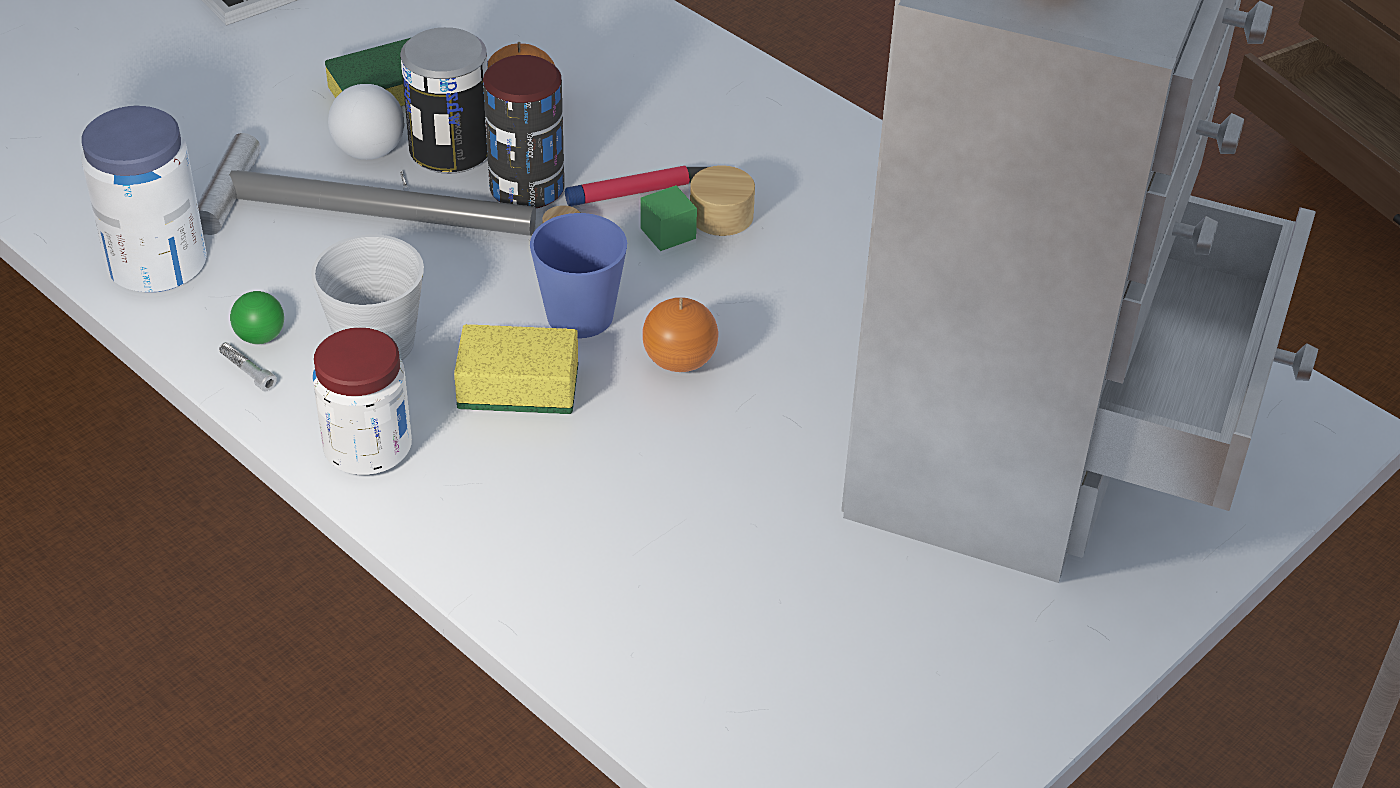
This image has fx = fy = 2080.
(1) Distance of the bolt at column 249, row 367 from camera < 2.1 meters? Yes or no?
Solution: Yes.
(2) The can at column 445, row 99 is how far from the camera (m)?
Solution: 1.78 meters.
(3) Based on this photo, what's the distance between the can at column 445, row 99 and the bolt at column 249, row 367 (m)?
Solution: 0.30 meters.
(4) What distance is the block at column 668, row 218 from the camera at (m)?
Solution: 1.75 meters.
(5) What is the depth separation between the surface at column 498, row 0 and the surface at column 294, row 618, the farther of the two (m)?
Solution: 0.35 meters.
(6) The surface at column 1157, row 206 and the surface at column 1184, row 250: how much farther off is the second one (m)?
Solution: 0.32 meters.
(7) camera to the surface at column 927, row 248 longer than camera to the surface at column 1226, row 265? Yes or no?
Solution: No.
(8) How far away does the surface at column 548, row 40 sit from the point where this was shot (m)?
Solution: 1.99 meters.
